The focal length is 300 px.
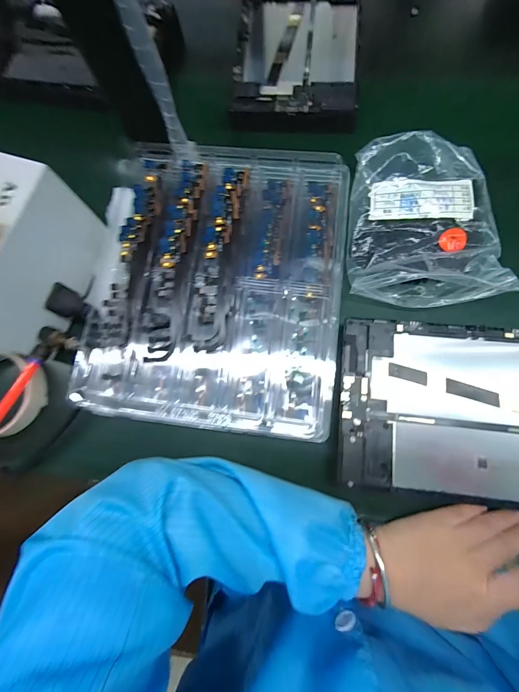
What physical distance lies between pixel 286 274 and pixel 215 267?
0.226 feet

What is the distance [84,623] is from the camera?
16.7cm

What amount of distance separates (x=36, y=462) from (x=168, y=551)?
18.3 centimetres

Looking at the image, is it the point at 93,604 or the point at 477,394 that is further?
the point at 477,394

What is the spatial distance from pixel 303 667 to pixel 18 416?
0.320 m

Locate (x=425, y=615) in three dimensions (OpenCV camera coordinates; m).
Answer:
(0.124, 0.201, 0.225)

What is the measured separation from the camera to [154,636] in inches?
7.13

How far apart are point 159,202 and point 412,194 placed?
0.819 feet

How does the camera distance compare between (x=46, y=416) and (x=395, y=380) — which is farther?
(x=46, y=416)

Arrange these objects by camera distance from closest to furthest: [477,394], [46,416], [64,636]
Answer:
[64,636] < [477,394] < [46,416]

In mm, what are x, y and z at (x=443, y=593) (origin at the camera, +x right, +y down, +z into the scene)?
(138, 185, 225)

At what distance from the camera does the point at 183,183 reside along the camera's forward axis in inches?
11.78

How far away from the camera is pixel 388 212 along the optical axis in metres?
0.302

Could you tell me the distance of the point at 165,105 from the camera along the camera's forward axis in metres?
0.273

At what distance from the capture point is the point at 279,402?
0.284 m

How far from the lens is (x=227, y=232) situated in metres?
0.290

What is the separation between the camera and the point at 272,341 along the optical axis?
11.02 inches

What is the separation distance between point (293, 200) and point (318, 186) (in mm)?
28

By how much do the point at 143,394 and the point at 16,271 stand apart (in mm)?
144

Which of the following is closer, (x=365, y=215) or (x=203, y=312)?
(x=203, y=312)

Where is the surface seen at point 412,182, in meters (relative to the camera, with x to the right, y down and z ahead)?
(0.150, -0.160, 0.294)

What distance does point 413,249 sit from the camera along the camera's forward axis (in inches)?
11.94

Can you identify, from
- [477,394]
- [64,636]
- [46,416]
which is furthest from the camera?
[46,416]
